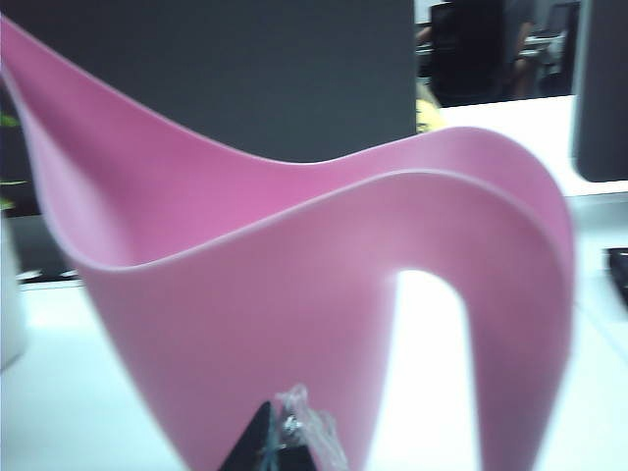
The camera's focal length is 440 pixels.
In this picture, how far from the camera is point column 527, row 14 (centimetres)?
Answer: 291.5 centimetres.
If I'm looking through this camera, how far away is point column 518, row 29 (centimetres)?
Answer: 291.0 centimetres.
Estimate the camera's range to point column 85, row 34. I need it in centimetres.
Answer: 54.2 centimetres.
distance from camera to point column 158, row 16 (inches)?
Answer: 20.6 inches.
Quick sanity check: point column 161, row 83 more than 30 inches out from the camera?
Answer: No.
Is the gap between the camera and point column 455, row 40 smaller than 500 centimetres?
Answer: Yes.
